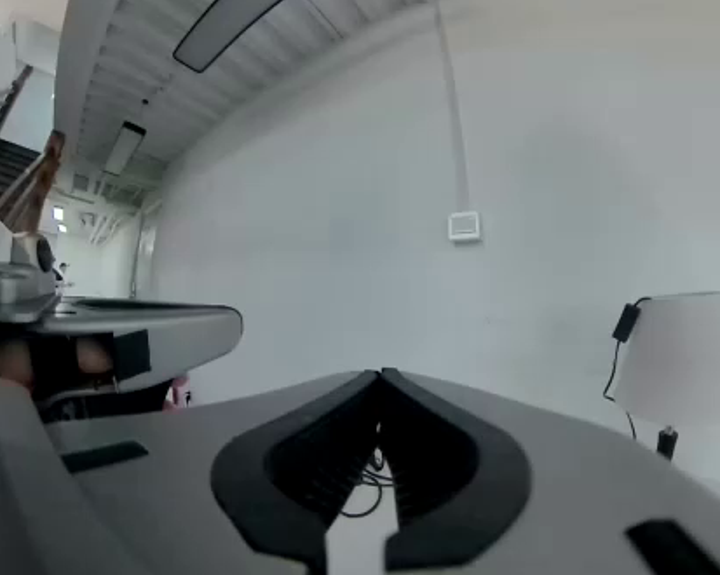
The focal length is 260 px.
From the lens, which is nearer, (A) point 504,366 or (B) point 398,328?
(A) point 504,366

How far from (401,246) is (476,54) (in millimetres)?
764

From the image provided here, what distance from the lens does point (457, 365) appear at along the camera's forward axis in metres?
0.701

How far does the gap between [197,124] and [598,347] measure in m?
2.838

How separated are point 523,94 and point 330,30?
1.143 meters

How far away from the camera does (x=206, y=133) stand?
1.911 metres

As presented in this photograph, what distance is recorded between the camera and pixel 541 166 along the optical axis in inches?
22.61

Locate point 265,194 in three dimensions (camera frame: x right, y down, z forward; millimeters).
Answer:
(-485, -460, 1250)

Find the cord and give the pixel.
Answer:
(380, 483)

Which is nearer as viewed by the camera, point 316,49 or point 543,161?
point 543,161

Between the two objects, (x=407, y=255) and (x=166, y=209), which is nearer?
(x=407, y=255)

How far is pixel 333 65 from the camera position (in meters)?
1.071

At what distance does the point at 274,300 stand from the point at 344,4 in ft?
4.898

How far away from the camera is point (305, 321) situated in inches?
40.55

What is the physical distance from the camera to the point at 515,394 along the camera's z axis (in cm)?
60.9

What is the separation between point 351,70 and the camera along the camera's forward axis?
99.7 cm

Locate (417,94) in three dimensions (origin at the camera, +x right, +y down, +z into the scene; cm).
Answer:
(20.5, -70.8, 79.7)

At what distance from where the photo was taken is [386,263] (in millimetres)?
842
